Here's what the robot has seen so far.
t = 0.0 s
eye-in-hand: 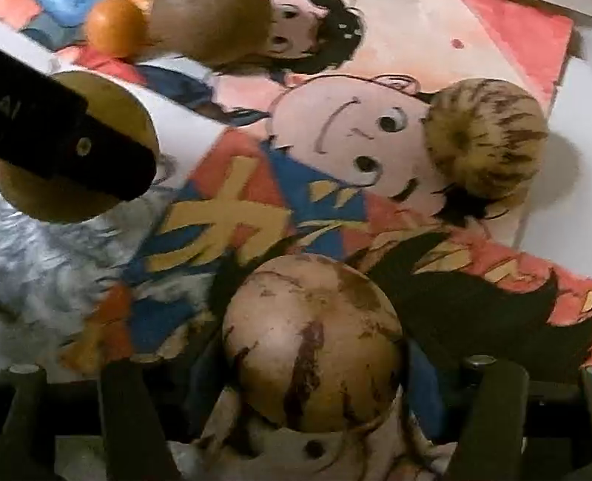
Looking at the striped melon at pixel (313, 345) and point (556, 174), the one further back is point (556, 174).
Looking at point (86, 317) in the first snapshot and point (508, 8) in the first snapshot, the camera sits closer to point (86, 317) in the first snapshot.
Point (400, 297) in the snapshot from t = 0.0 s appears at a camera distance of 21 centimeters.
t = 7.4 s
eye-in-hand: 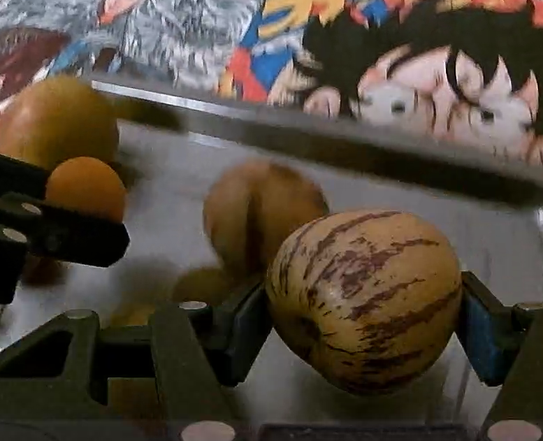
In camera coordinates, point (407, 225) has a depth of 12 centimeters.
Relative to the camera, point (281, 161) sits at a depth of 25 centimeters.
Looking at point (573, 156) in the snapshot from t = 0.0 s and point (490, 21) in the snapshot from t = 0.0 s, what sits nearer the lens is point (573, 156) in the snapshot from t = 0.0 s.
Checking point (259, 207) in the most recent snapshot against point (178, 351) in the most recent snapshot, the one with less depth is point (178, 351) in the most recent snapshot.
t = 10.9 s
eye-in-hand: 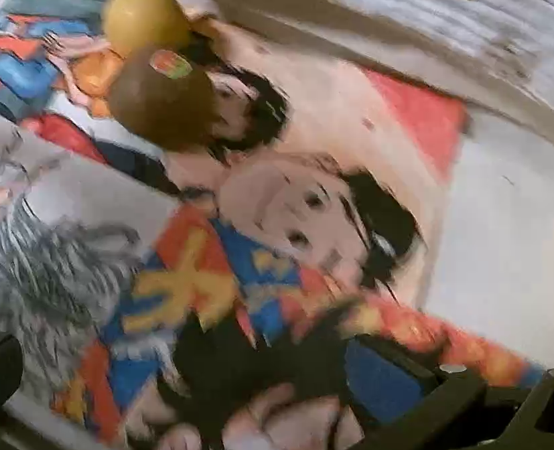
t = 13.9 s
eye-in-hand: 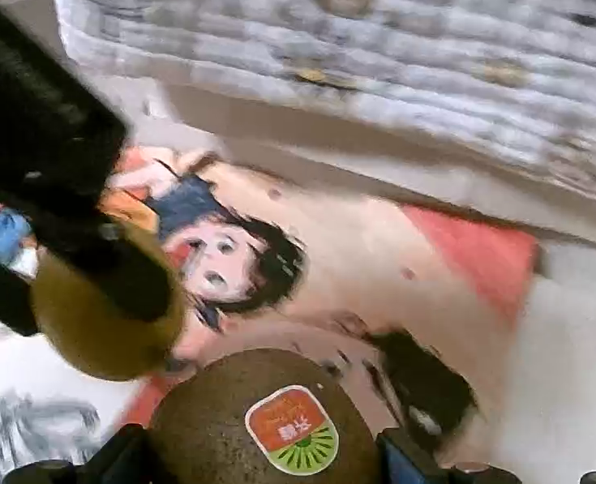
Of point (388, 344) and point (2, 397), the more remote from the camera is point (388, 344).
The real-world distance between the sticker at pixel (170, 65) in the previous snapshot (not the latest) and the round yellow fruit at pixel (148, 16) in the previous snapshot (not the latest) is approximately 6 centimeters.
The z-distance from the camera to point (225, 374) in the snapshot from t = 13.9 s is 13 centimeters.
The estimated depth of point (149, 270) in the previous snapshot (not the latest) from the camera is 25 centimeters.
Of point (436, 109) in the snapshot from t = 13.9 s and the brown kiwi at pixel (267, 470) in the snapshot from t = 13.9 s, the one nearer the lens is the brown kiwi at pixel (267, 470) in the snapshot from t = 13.9 s.
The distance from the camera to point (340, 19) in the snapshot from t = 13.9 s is 26 centimeters.
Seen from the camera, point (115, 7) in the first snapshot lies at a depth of 27 centimeters.
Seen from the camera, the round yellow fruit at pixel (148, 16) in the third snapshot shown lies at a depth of 30 centimeters.
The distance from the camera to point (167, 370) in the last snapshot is 26 centimeters.
